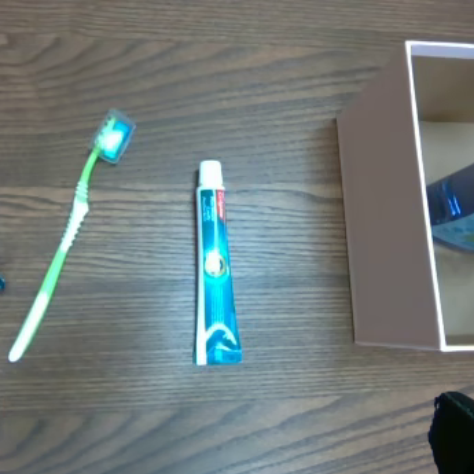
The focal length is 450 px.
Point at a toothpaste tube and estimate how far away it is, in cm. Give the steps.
Location: (219, 345)
Edge pixels: (218, 161), (218, 363)
Size in pixels = 363 - 161 = 202 px
Real size ~ 14.4 cm
Distance from the camera = focal length * real size / size in pixels = 450 * 14.4 / 202 = 32.1 cm
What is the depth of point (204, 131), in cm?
34.7
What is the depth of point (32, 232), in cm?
31.4
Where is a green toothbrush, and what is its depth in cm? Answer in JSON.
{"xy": [118, 128], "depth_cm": 32.6}
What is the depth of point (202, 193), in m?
0.32
